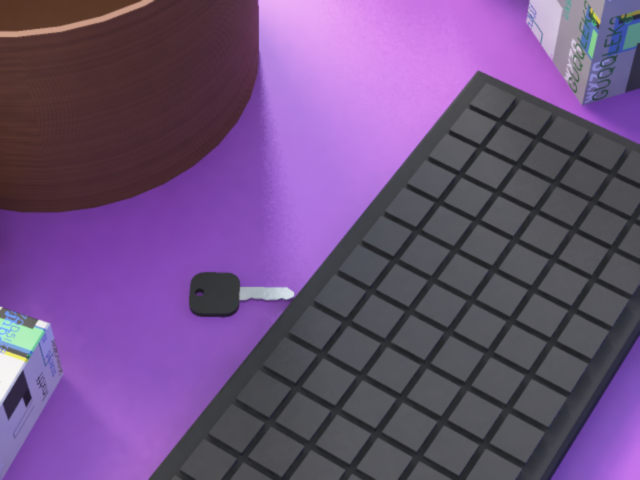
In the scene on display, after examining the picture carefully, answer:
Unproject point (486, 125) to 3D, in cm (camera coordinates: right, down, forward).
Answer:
(7.7, -5.3, 66.3)

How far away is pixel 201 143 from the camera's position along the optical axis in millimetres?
663

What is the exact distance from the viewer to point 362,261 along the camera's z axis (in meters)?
0.616

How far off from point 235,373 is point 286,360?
0.022 metres

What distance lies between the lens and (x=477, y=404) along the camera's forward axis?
0.573 metres

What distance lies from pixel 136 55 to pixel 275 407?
0.155 metres

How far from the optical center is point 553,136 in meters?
0.659

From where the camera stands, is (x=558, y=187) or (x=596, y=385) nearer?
(x=596, y=385)

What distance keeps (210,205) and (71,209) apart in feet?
0.207

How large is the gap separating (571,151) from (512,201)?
39 millimetres

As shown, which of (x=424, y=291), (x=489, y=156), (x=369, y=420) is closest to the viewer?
(x=369, y=420)

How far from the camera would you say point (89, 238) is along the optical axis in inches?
25.35

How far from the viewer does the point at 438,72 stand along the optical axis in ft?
2.316

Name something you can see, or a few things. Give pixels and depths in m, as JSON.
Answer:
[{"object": "key", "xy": [228, 294], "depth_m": 0.622}]

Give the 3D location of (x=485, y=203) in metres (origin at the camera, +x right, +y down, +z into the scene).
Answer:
(0.073, -0.016, 0.635)

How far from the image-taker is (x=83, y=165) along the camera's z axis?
0.629 m

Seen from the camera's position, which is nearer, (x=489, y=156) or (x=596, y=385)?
(x=596, y=385)

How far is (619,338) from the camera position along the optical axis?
596 mm
